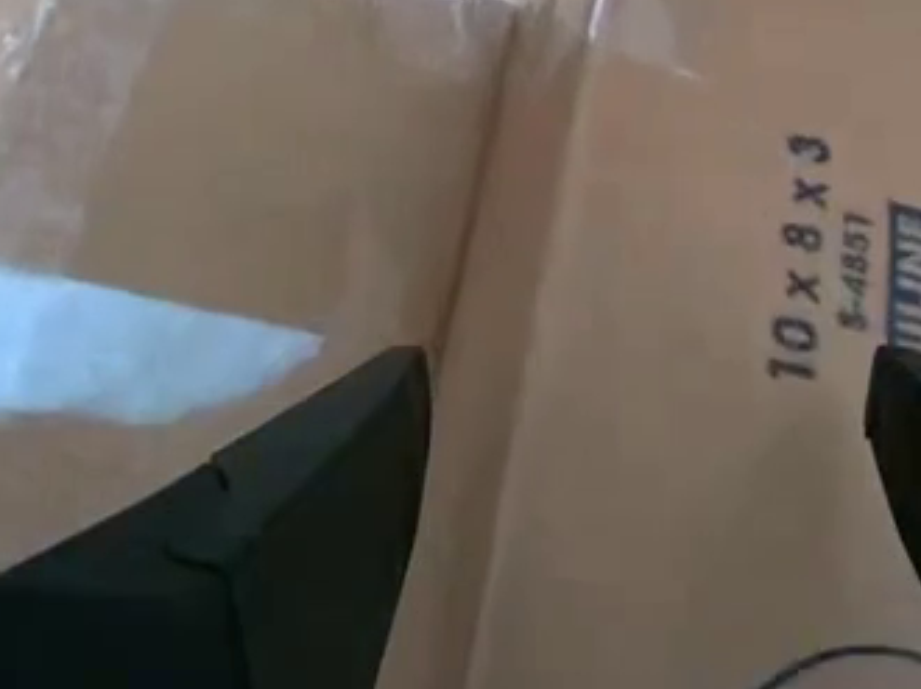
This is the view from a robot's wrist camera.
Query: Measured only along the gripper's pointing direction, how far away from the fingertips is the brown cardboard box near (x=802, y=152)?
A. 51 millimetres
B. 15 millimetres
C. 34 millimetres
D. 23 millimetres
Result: C
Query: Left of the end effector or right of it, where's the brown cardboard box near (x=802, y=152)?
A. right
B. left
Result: A
